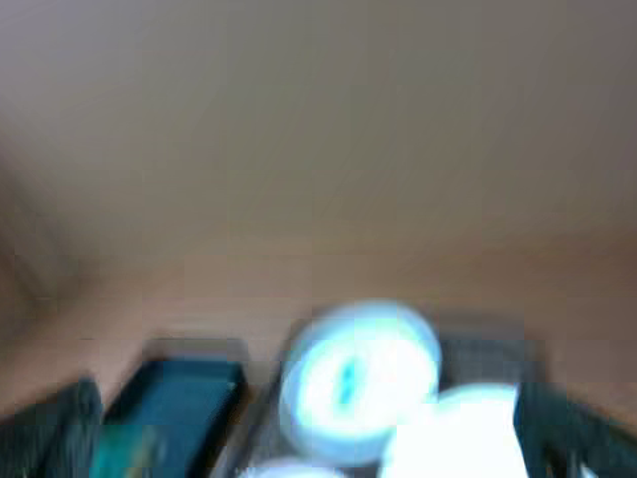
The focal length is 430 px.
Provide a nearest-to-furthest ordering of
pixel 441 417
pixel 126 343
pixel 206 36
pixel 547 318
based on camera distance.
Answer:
1. pixel 441 417
2. pixel 547 318
3. pixel 206 36
4. pixel 126 343

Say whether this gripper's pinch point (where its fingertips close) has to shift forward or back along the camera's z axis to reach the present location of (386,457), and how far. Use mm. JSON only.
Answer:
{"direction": "forward", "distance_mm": 333}

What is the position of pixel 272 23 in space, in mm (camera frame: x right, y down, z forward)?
(-61, -288, 569)

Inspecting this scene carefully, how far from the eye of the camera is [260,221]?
78.4cm

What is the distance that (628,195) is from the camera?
1.873ft

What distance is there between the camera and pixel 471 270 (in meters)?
0.618

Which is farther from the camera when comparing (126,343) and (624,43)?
(126,343)

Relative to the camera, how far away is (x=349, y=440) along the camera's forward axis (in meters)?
0.456

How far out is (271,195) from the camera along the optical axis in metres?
0.743

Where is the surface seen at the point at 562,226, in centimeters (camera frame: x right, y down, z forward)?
(34.9, -1.8, 62.3)

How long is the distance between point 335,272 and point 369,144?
0.719 feet

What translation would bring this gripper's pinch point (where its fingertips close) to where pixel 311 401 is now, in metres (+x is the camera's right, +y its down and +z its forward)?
(-0.006, 0.160, 0.419)

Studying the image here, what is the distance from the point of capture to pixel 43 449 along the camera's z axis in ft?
0.239

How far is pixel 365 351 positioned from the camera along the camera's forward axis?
550 millimetres

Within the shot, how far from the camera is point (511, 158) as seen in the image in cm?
58.7

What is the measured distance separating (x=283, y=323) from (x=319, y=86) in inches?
13.76

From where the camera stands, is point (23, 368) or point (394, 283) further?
point (23, 368)

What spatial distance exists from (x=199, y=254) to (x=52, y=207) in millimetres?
360

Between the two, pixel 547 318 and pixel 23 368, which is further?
pixel 23 368

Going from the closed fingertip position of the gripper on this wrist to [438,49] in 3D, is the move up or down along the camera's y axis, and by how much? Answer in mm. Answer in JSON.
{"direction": "up", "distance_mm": 269}

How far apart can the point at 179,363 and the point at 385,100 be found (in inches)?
19.07

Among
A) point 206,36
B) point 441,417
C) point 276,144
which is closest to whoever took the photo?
point 441,417

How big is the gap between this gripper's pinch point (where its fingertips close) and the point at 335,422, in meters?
0.422

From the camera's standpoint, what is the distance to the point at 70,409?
0.264 ft

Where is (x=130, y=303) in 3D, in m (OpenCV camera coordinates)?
(-0.380, 0.130, 0.860)

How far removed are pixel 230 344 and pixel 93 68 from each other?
499 mm

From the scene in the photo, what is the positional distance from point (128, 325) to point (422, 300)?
540 mm
